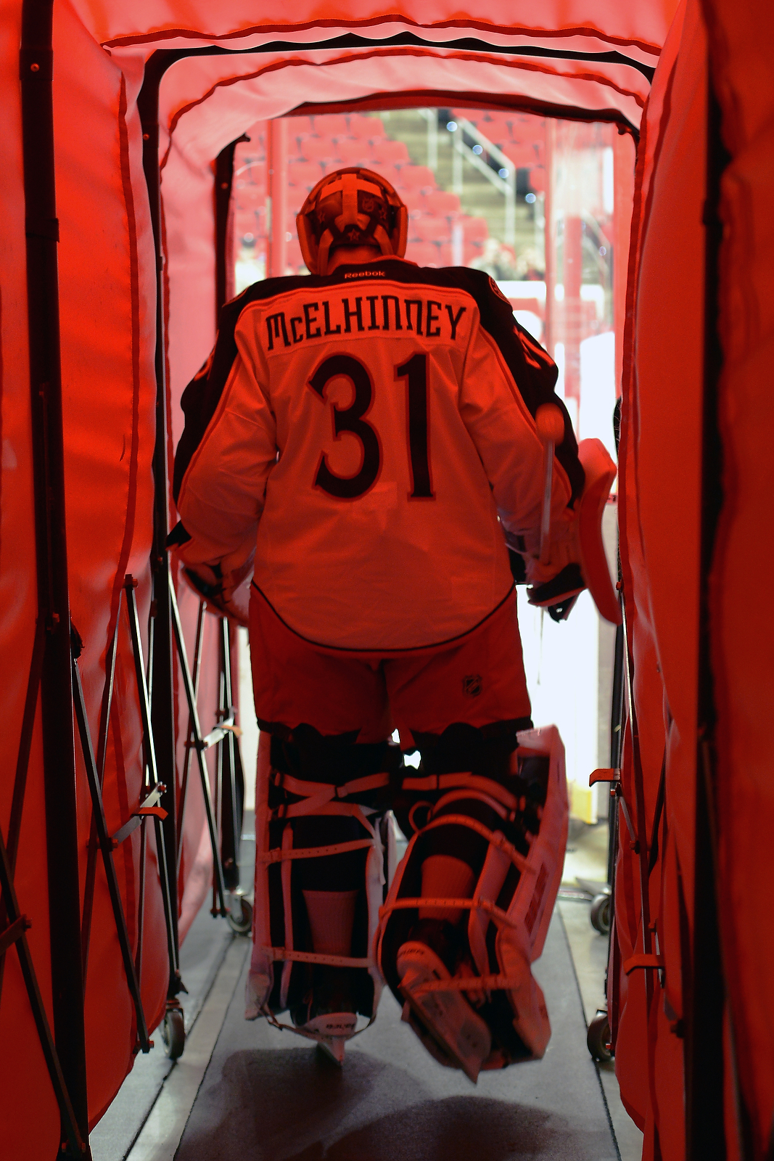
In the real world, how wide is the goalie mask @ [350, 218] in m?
0.24

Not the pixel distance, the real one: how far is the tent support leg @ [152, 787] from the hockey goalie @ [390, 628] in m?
0.67

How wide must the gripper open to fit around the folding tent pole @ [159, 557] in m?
0.03

